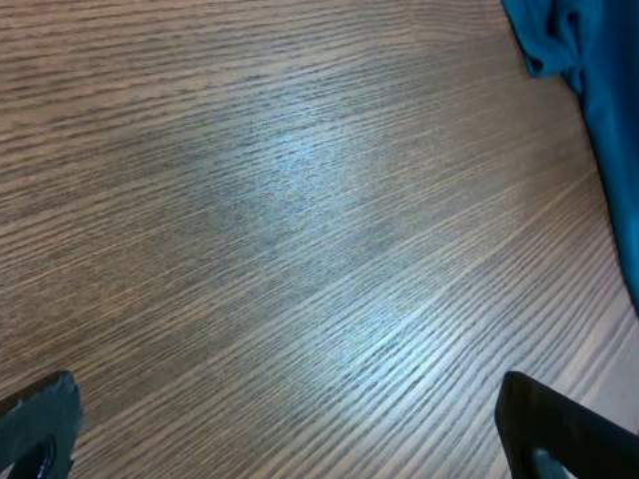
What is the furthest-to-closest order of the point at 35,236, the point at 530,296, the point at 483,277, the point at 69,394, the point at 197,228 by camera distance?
the point at 530,296 → the point at 483,277 → the point at 197,228 → the point at 35,236 → the point at 69,394

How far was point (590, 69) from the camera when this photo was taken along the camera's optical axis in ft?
1.092

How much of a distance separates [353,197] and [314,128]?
0.035 metres

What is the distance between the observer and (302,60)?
184mm

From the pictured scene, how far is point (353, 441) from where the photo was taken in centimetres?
18.4

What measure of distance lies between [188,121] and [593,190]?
0.331 meters

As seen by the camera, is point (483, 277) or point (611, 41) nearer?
point (483, 277)

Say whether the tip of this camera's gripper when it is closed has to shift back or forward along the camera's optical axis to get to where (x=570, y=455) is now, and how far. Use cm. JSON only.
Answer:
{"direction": "back", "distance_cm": 2.1}

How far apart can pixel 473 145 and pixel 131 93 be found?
7.54 inches

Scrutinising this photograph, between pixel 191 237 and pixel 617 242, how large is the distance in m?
0.369

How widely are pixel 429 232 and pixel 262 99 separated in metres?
0.109

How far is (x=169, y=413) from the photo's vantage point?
0.452 feet

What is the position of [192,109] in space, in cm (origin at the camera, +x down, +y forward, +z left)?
(-4.6, 15.1, 4.5)

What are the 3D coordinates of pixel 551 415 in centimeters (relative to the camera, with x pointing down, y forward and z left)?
(3.1, 7.9, -4.1)

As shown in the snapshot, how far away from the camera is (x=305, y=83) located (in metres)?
0.184

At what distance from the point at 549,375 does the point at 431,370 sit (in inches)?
4.73

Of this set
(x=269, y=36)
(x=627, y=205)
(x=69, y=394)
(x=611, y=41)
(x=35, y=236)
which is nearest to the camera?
(x=69, y=394)

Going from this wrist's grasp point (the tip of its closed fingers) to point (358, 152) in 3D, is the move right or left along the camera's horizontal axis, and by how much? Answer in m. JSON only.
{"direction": "right", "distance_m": 0.025}

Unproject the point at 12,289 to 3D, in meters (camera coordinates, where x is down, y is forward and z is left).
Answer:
(0.014, 0.114, 0.085)

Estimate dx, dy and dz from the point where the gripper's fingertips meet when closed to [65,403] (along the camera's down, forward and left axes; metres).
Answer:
(0.001, -0.008, 0.046)

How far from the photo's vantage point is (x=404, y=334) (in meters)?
0.208

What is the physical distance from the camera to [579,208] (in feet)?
1.105

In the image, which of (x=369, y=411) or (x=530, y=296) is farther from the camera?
(x=530, y=296)

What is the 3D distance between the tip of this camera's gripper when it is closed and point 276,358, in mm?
71

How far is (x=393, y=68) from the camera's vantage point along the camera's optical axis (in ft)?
0.718

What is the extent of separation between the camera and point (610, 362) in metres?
0.348

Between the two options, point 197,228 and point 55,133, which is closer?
point 55,133
